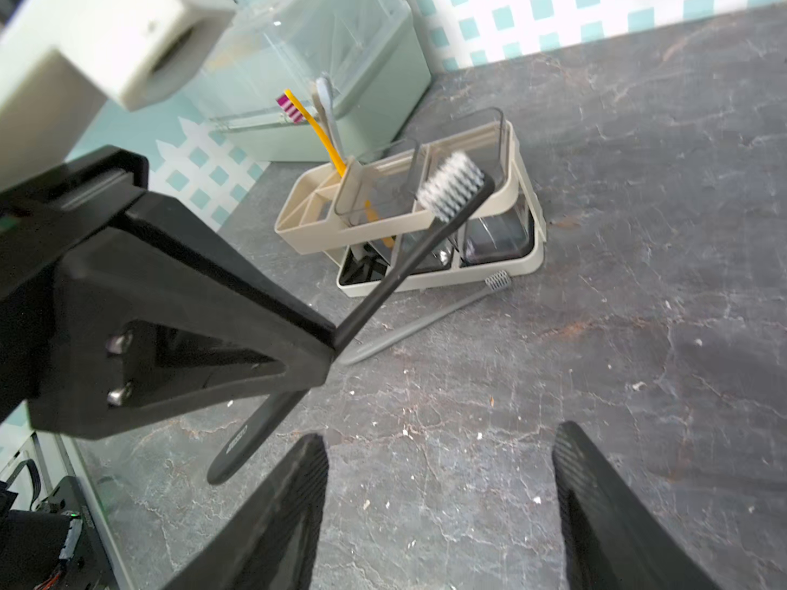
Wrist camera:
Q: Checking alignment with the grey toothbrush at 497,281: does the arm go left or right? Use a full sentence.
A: The grey toothbrush at 497,281 lies to the gripper's right.
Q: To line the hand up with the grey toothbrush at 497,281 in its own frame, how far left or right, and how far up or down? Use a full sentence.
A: In the tool frame, pointing the fingers straight at the grey toothbrush at 497,281 calls for a shift of 5.6 centimeters right and 7.8 centimeters down.
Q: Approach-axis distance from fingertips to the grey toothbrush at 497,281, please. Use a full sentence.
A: Measured along the approach axis, the fingertips are short of the grey toothbrush at 497,281 by 22.0 centimeters.
